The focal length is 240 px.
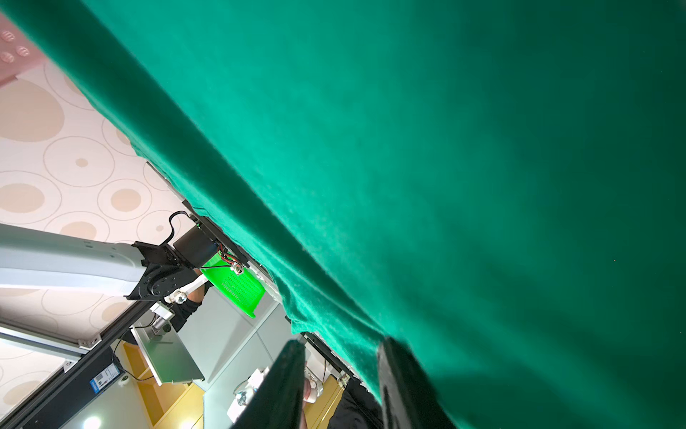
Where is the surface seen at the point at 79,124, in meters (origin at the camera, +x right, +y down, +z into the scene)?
(-0.541, -0.169, 0.493)

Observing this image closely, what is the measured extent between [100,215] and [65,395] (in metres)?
0.50

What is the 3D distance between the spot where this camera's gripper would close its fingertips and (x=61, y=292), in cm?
82.2

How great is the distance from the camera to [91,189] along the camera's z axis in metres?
0.54

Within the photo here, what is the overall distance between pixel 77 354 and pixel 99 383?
0.554 ft

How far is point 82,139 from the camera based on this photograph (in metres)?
0.50

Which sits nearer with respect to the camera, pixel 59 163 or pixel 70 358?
pixel 59 163

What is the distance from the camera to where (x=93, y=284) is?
1.112 ft

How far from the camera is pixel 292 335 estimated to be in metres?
2.53

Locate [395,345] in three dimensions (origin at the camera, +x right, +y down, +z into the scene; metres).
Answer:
(0.019, 0.044, 0.085)

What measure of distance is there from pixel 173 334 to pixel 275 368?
1155 mm

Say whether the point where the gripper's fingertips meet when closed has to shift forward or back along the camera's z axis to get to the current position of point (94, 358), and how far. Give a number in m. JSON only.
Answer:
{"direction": "forward", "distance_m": 0.556}

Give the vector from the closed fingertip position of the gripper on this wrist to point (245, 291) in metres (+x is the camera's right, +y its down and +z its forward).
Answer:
(-0.341, 0.209, 0.758)

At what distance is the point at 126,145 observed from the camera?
562 mm

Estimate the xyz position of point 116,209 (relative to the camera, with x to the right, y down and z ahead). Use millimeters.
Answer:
(-554, -9, 589)

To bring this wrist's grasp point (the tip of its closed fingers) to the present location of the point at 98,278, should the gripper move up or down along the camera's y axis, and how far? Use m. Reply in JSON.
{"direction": "down", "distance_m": 0.036}

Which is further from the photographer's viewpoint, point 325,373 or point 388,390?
point 325,373

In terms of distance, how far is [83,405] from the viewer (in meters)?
0.70

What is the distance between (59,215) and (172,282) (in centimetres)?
34.2

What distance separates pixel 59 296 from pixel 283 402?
828mm

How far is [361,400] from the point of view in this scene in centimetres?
92.2

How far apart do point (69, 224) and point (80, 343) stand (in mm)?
317

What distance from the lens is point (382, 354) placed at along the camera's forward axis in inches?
3.45

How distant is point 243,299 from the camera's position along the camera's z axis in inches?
33.15

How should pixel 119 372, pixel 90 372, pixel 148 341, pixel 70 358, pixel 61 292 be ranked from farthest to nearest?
pixel 148 341
pixel 119 372
pixel 90 372
pixel 70 358
pixel 61 292

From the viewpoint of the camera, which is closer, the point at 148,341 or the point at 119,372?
the point at 119,372

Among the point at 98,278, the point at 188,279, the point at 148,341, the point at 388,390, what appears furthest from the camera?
the point at 148,341
